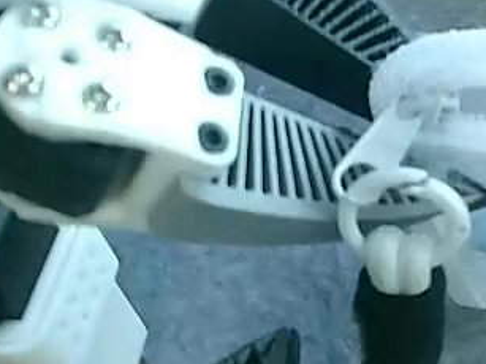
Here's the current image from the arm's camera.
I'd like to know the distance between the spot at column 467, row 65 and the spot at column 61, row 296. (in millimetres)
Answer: Straight line: 146 millimetres.
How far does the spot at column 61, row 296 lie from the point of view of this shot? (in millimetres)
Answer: It's about 219 millimetres away.
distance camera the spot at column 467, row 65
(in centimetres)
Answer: It's 11.6 centimetres away.
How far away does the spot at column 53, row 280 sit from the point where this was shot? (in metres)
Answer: It's about 0.218 metres away.
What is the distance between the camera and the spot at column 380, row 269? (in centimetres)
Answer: The depth is 12.4 centimetres.
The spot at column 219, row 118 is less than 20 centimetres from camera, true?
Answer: Yes
